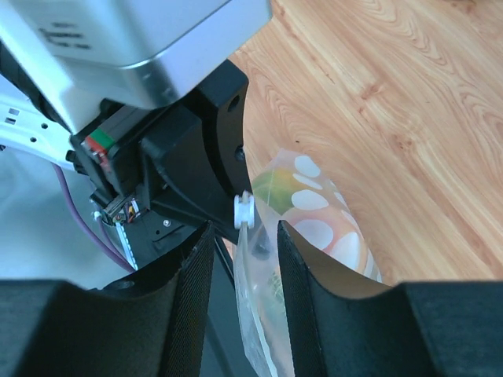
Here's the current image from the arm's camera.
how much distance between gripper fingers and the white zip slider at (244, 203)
About 0.014 m.
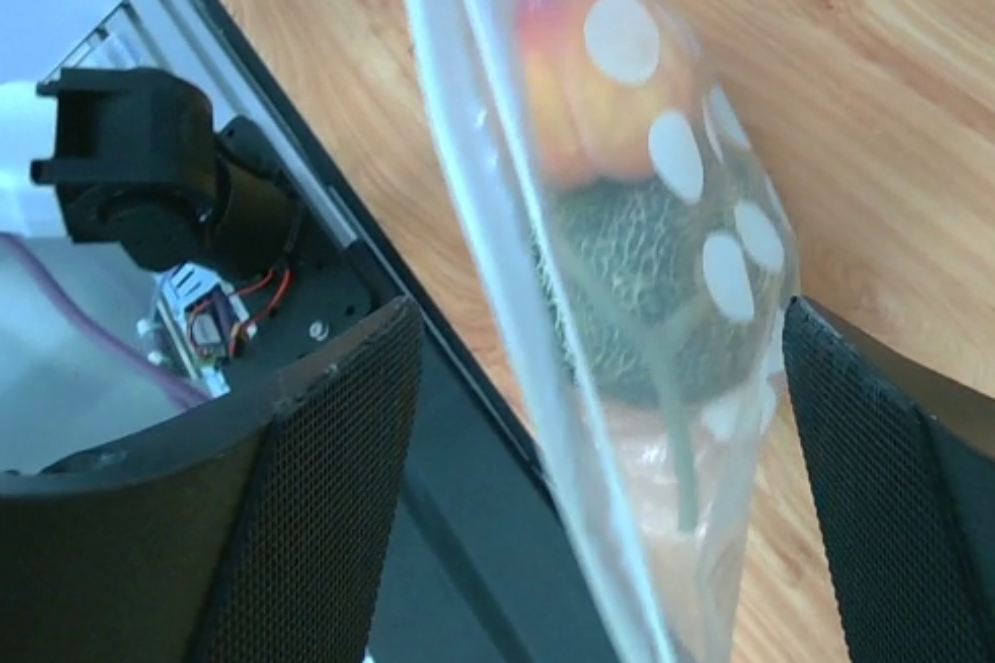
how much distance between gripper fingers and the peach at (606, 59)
About 0.116 m.
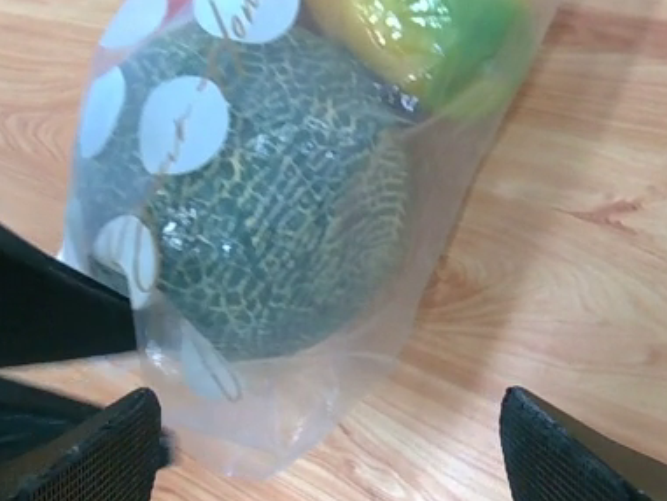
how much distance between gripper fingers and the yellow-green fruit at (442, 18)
About 0.122 m.
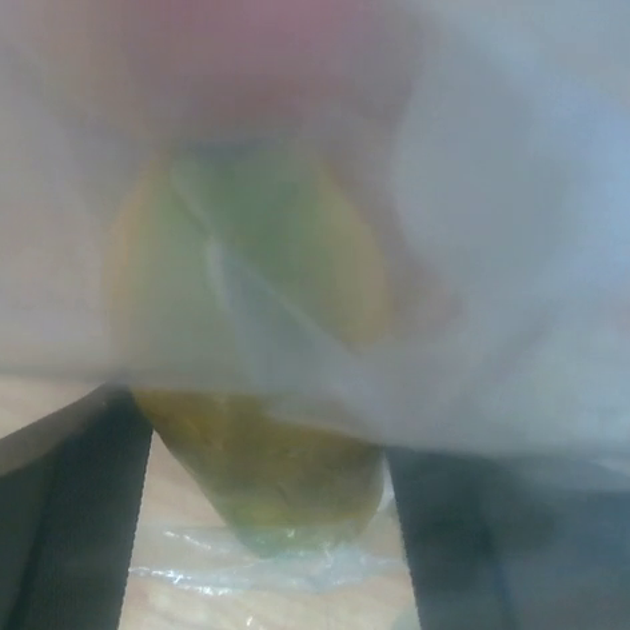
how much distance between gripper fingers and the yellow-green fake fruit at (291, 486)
About 0.033 m.
